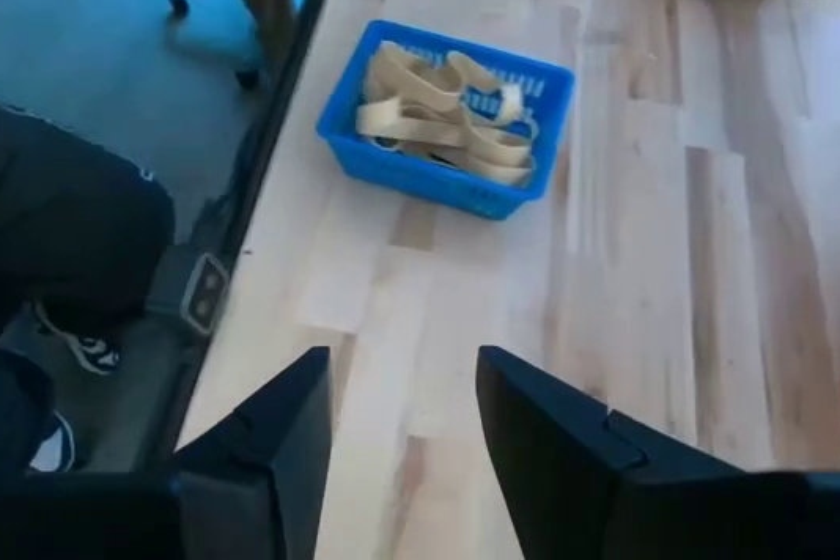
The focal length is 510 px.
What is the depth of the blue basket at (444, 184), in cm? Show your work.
Actual span ≈ 15.4 cm
Opposite edges: (334, 91), (556, 151)
Span in pixels = √((556 - 334)² + (151 - 91)²) = 230 px
Distance from the camera = focal length · actual span / span in pixels = 510 · 15.4 / 230 = 34.1 cm
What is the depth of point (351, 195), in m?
0.385
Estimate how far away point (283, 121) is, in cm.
41.2
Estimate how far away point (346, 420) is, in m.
0.320
